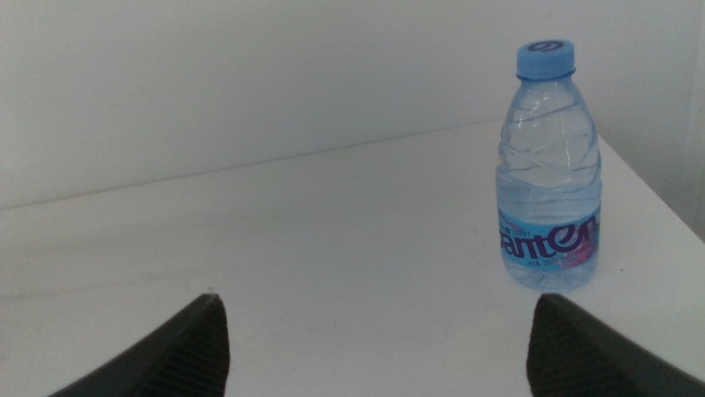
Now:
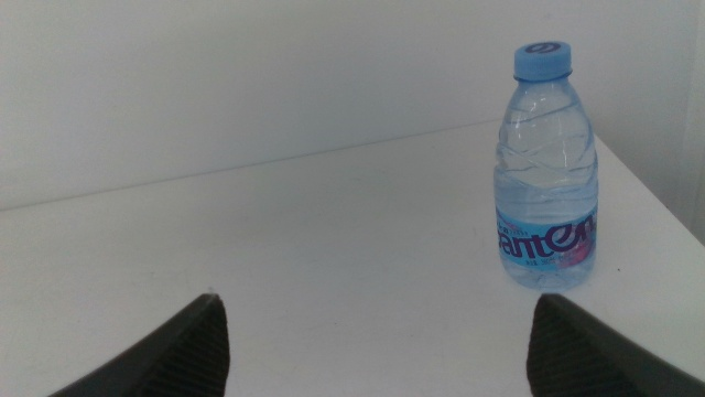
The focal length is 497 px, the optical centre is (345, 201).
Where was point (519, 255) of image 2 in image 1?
[521, 255]
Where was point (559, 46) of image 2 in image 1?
[562, 45]
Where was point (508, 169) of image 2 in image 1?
[510, 168]
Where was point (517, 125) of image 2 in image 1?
[519, 124]
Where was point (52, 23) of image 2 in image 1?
[51, 21]
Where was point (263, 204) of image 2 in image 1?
[264, 203]
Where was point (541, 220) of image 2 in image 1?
[543, 220]
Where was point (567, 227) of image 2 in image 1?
[570, 228]
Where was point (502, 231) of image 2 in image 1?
[504, 231]
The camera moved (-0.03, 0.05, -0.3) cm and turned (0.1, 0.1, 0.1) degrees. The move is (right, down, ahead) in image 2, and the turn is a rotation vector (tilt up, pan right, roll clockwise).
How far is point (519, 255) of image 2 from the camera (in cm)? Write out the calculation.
Same point in image 1: (521, 255)
Lens distortion: small
Corrected for the turn = (521, 255) rotated by (-0.1, -0.1, -0.1) degrees = (520, 256)
Shift in x = 520 − 519 = 1 px, too small to triangulate
Depth by eye ≈ 33.0 cm
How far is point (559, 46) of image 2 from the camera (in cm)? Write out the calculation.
Same point in image 1: (562, 45)
Lens distortion: small
Corrected for the turn = (562, 45) rotated by (-0.1, -0.1, -0.1) degrees = (561, 46)
Shift in x = 561 − 559 = 2 px, too small to triangulate
Depth by eye ≈ 27.1 cm
